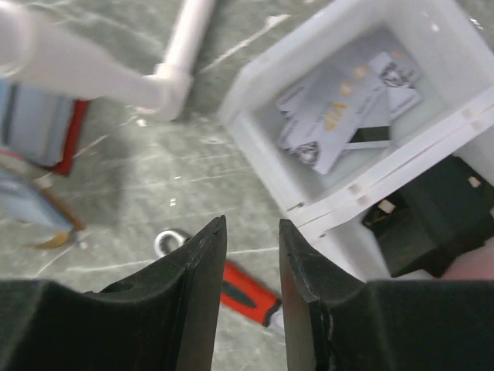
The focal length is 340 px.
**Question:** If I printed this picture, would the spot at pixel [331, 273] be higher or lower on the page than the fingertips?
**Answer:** The spot at pixel [331, 273] is lower in the picture.

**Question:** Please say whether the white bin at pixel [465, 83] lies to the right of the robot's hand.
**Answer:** Yes

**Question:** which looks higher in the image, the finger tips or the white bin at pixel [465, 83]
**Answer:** In the image, the white bin at pixel [465, 83] appears higher than the finger tips.

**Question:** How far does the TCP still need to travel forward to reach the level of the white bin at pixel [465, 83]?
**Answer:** About 13.5 cm, forward only.

